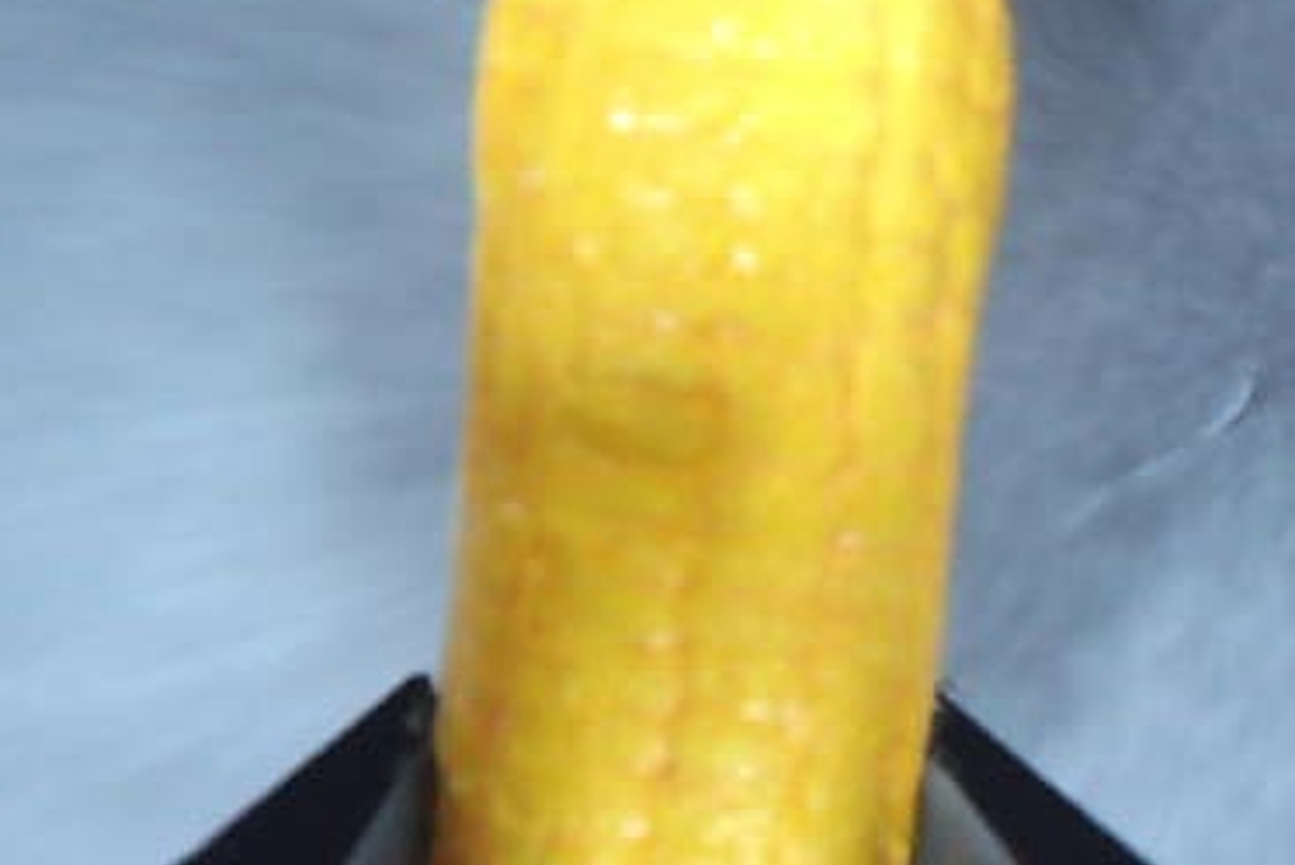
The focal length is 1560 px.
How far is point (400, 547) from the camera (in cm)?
17.8
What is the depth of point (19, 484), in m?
0.181
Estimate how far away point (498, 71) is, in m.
0.109
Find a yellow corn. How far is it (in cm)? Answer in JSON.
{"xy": [744, 57], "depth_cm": 10.1}
